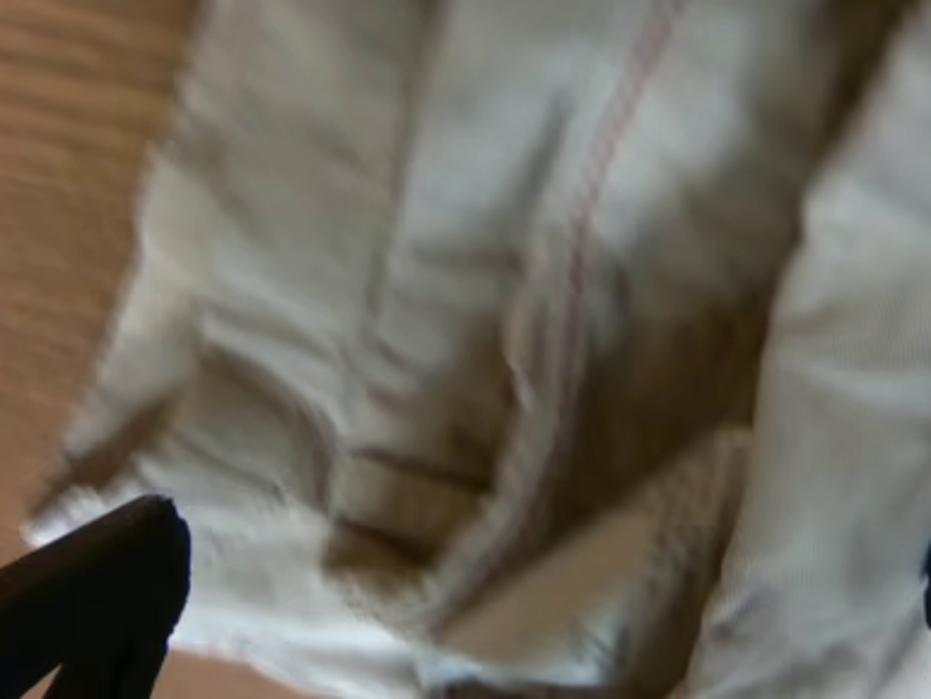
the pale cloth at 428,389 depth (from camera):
16.2 centimeters
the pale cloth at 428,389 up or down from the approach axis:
down
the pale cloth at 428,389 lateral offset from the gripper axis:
2.7 centimeters to the left
